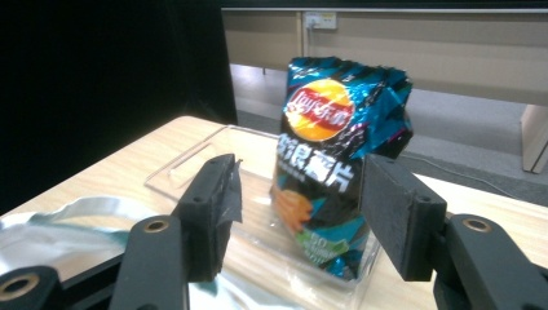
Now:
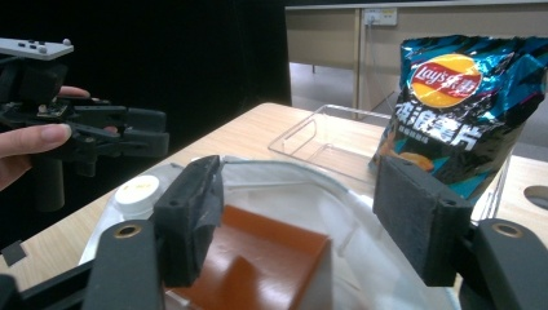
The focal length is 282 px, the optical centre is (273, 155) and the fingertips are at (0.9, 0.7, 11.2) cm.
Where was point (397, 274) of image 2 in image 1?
out of view
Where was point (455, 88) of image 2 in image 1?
[329, 119]
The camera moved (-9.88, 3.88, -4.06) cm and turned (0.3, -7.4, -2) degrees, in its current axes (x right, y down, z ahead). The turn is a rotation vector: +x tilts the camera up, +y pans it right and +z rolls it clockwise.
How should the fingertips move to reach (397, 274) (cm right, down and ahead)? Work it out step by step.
In image 1: out of view, so can't triangulate
Depth by eye ≈ 18.3 cm
Right of the camera = (x - centre x) × depth / focal length = (397 - 273) × 18.3 / 282 = 8.0 cm
Down from the camera = (y - centre y) × depth / focal length = (274 - 155) × 18.3 / 282 = 7.7 cm
Offset = (right, down, depth) - fingertips = (8.0, 7.7, 18.3) - (0.9, 0.7, 11.2) = (7.1, 7.0, 7.1) cm
Would the fingertips close on that exact spot? no
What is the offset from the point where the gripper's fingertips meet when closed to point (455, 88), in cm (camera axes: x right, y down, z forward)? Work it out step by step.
In image 1: (329, 119)
Lens distortion: small
Without the rotation = (329, 119) rotated by (-0.3, 7.4, 2) degrees = (369, 122)
Shift in x = 369 - 455 = -86 px
Pixels from centre = 369 - 273 = 96 px
Depth = (focal length × move right - pixels from centre × move ahead) / shift = (282 × (-9.88) - 96 × (-4.06)) / (-86) = (-2786.16 - (-389.76)) / (-86) = -2396.4 / (-86) = 27.9 cm
Right of the camera ≈ 18.2 cm
Down from the camera ≈ -6.7 cm
Offset = (right, down, depth) - fingertips = (18.2, -6.7, 27.9) - (0.9, 0.7, 11.2) = (17.3, -7.4, 16.7) cm
Would the fingertips close on that exact spot? no
